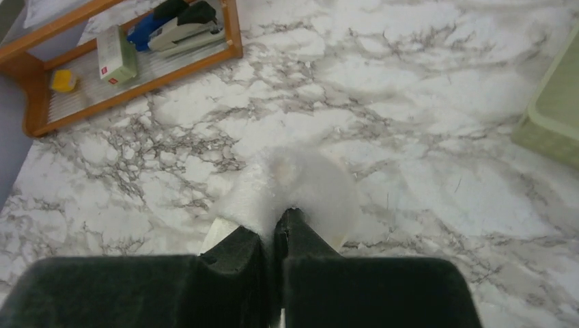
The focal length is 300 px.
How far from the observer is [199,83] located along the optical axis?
1.735 ft

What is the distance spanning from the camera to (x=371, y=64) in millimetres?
428

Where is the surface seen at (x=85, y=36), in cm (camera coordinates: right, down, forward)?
(-48.3, -30.3, 68.5)

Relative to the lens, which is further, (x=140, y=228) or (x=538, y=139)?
(x=140, y=228)

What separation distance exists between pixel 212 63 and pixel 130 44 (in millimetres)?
214

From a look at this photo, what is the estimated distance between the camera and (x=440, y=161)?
0.362m

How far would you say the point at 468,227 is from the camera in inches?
13.12

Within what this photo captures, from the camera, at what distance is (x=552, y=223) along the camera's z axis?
12.17 inches

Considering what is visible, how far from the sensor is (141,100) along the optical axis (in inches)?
22.25

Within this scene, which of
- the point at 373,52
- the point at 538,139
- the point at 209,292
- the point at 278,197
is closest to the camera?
the point at 209,292

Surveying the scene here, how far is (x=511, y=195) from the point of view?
0.328m

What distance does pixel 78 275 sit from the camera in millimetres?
32

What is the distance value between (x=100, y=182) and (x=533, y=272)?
655 millimetres

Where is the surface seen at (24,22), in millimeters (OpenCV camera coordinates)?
(-434, -234, 476)

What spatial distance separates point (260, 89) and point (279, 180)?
0.379 metres

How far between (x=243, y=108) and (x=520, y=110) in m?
0.376

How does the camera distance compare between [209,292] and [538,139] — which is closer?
[209,292]

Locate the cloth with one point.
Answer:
(300, 184)
